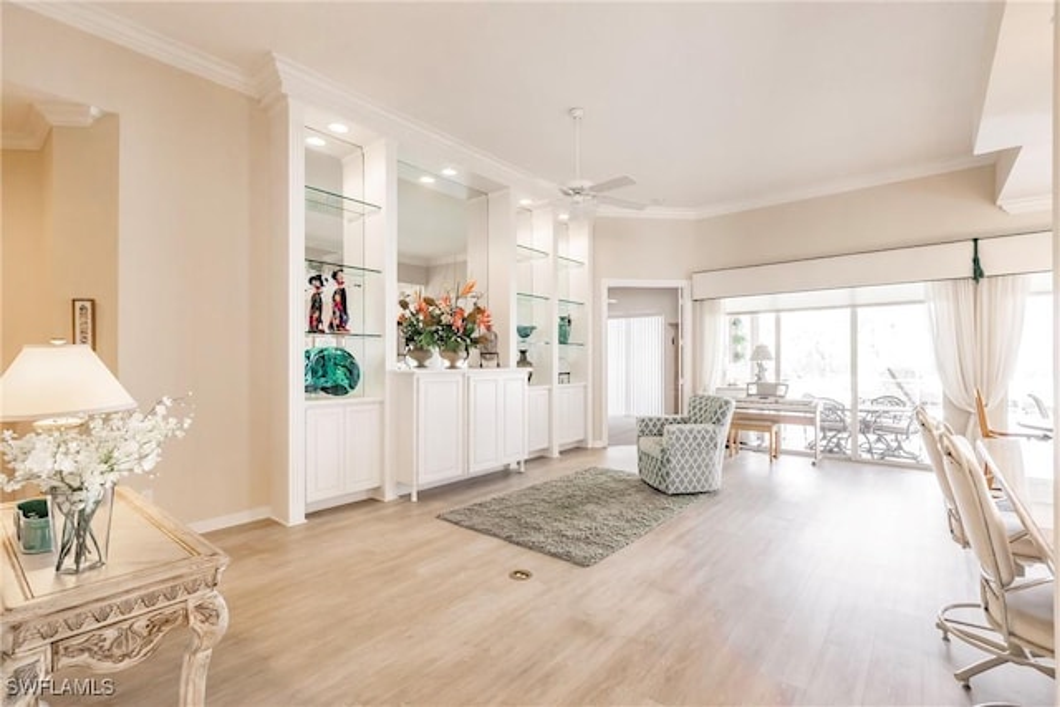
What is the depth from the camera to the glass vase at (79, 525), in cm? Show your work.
Edge pixels: (81, 490), (81, 573)
True span across the line of sight ≈ 24.1 cm
Span in the image = 573 − 490 = 83 px
Focal length ≈ 490 px
Distance = focal length × true span ÷ span in the image = 490 × 24.1 ÷ 83 = 142.3 cm
